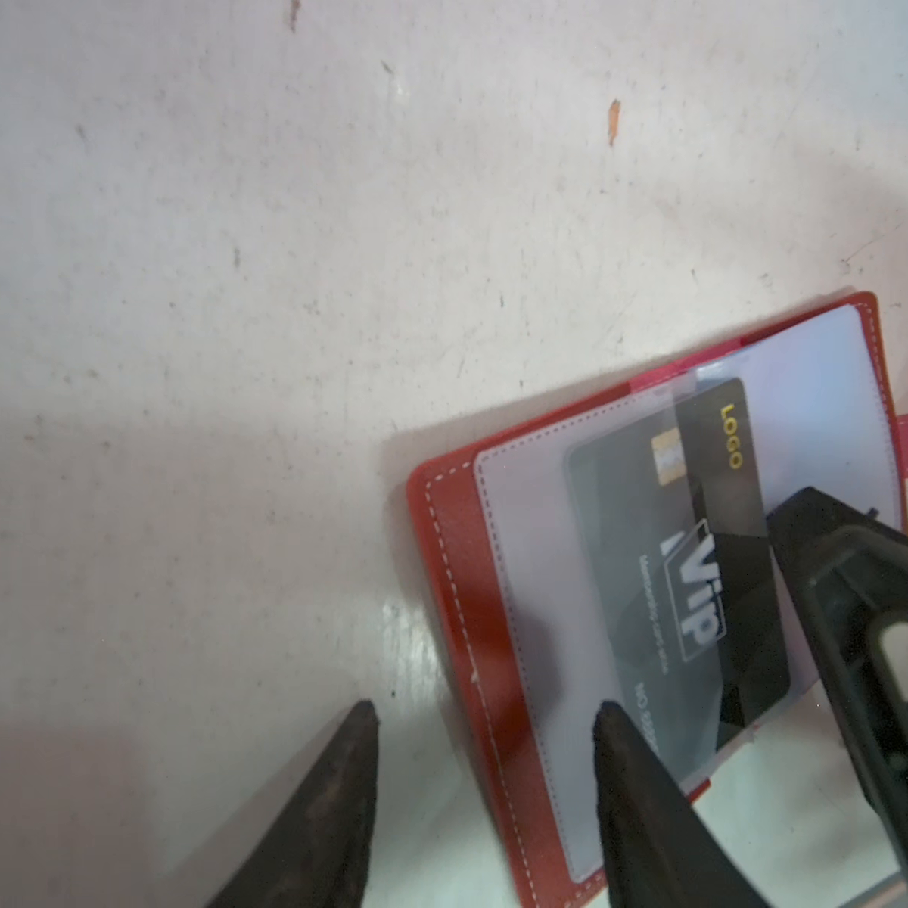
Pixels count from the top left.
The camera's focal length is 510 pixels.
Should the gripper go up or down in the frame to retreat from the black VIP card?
down
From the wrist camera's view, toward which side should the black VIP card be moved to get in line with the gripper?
left
